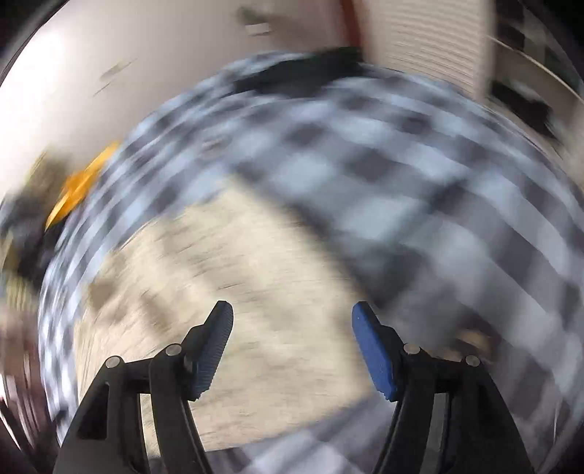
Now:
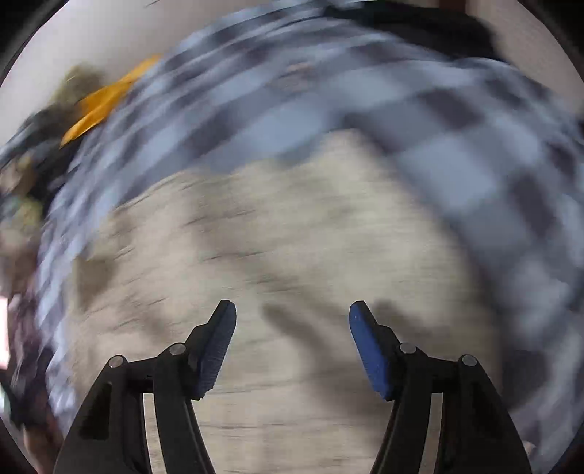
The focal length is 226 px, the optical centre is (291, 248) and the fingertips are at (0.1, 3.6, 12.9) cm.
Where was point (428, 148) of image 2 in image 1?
[286, 175]
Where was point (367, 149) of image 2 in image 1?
[241, 182]
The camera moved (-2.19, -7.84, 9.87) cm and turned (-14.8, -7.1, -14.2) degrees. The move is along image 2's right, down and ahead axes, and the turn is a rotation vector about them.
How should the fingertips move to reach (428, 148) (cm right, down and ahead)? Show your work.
Match in image 1: (286, 175)
Lens distortion: too large to triangulate
Depth by eye ≈ 17.4 cm
Right of the camera ≈ 13.3 cm
Down from the camera ≈ -9.7 cm
Offset = (right, down, depth) - fingertips = (13.3, -9.7, 17.4) - (0.1, 3.6, 12.9) = (13.2, -13.3, 4.5) cm
Between the fingers? no
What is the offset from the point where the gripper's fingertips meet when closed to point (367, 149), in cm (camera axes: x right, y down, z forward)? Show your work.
Match in image 1: (241, 182)
Lens distortion: too large to triangulate
Depth by eye ≈ 18.0 cm
Right of the camera ≈ 6.8 cm
Down from the camera ≈ -8.9 cm
Offset = (right, down, depth) - fingertips = (6.8, -8.9, 18.0) - (0.1, 3.6, 12.9) = (6.7, -12.5, 5.1) cm
Between the fingers? no
